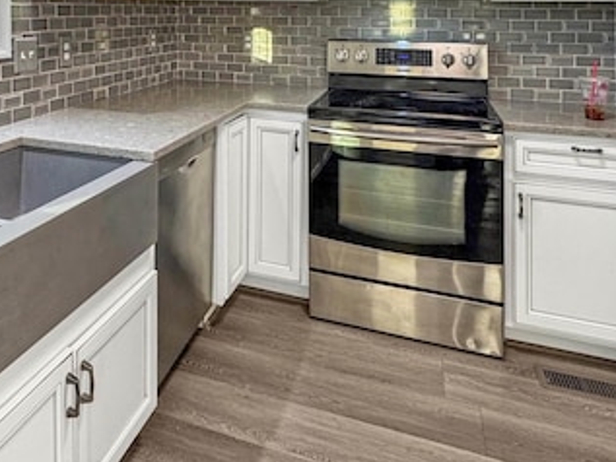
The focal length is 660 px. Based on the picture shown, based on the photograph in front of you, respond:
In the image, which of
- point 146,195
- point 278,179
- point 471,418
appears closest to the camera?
point 146,195

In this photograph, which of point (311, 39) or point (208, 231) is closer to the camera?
point (208, 231)

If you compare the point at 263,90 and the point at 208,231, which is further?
the point at 263,90

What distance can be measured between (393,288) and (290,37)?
1501 millimetres

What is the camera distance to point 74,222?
1.45m

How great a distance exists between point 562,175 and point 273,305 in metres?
1.36

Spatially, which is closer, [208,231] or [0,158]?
[0,158]

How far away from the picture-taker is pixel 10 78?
2238 mm

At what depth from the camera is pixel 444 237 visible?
2838 mm

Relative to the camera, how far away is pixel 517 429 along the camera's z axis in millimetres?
2406

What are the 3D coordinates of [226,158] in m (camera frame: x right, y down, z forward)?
(-0.36, -0.32, 2.80)

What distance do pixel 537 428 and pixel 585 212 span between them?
836 millimetres

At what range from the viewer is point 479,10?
3286 millimetres

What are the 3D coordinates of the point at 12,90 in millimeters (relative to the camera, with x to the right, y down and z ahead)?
(-1088, -516, 2255)

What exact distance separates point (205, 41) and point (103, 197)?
92.3 inches

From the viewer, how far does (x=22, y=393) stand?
133 cm

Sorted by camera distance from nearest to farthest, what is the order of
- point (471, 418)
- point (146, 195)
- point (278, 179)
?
point (146, 195)
point (471, 418)
point (278, 179)

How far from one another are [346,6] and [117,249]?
2245 millimetres

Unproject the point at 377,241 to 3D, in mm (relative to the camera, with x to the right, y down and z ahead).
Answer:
(282, 34, 2916)

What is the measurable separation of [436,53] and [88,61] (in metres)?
1.67

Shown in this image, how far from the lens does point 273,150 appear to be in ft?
9.88

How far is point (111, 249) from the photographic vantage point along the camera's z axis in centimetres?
166

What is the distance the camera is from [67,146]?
79.2 inches
